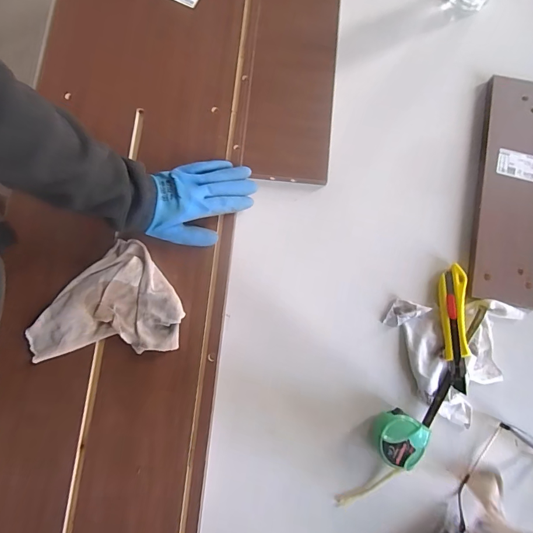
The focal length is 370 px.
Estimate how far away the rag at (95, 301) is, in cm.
50.7
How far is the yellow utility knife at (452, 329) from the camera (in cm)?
50.7
